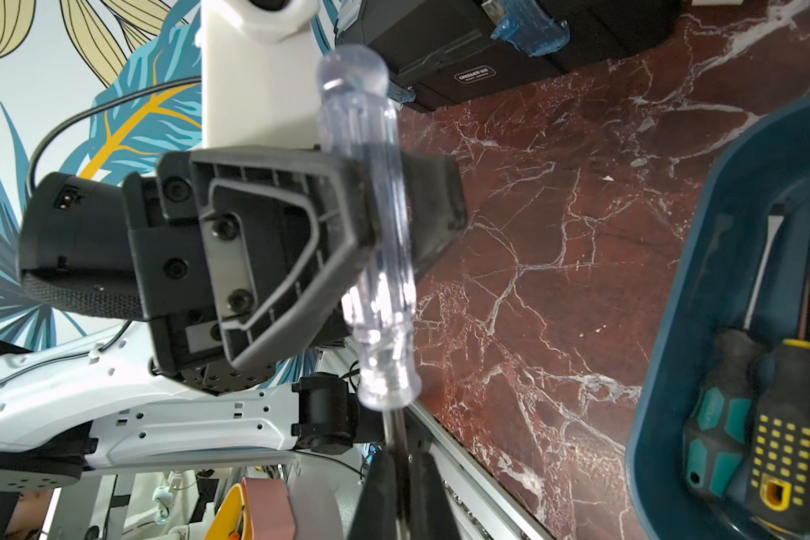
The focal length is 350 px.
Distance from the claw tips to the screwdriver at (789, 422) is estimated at 228 mm.
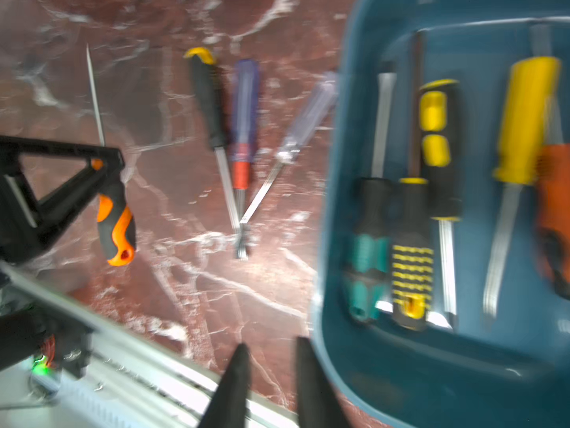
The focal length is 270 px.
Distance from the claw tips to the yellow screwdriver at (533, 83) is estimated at 198 mm.
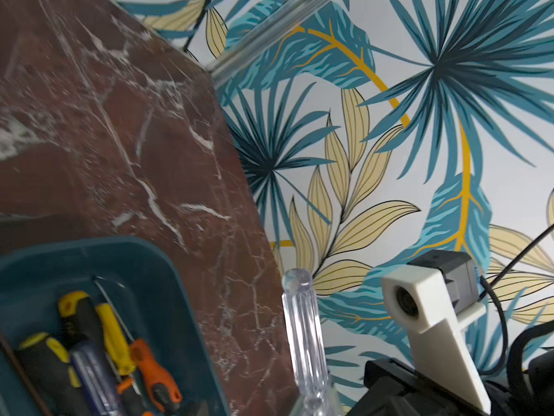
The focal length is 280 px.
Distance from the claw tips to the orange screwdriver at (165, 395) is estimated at 255 mm.
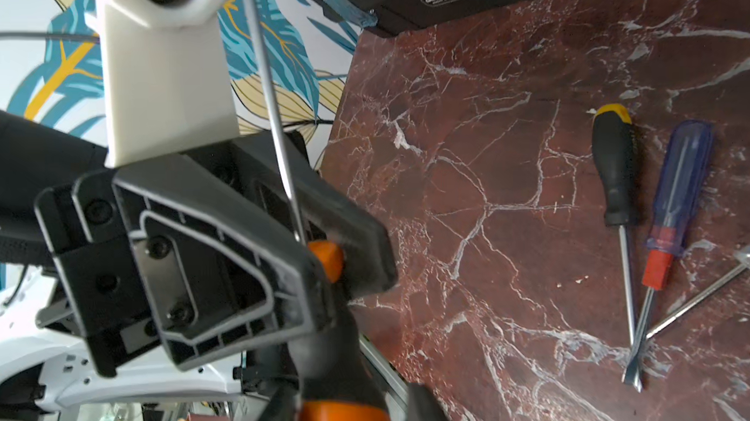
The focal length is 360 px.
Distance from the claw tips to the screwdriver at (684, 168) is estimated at 265 mm.
